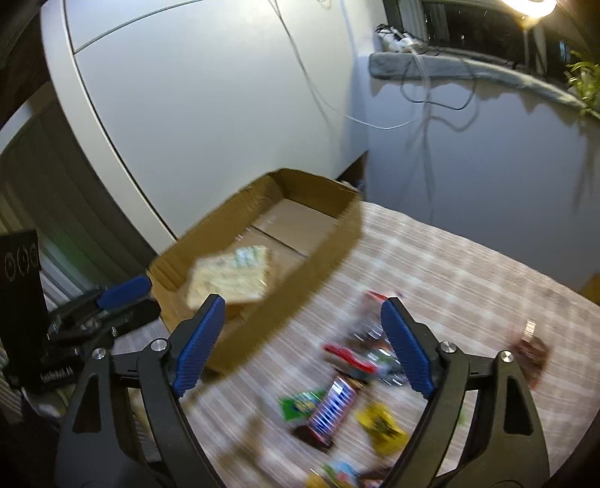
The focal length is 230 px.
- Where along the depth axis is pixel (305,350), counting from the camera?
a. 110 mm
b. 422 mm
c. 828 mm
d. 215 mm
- d. 215 mm
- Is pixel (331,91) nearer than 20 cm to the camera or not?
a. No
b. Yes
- a. No
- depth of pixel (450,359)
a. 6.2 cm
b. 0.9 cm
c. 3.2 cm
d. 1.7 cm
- a. 6.2 cm
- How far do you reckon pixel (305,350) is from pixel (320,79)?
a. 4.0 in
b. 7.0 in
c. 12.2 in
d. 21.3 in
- d. 21.3 in
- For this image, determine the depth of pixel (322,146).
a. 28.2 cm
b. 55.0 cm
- b. 55.0 cm
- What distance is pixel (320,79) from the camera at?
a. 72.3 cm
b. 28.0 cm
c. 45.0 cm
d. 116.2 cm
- c. 45.0 cm
